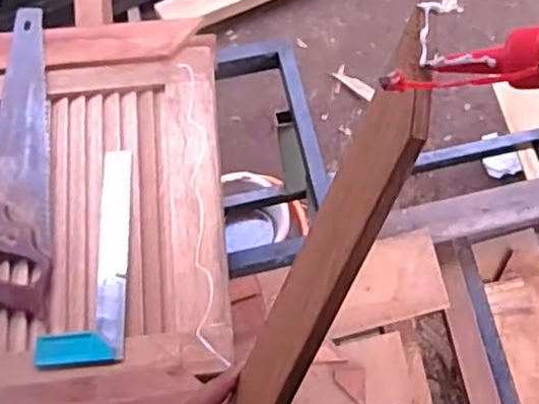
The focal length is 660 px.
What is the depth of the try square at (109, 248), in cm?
92.7
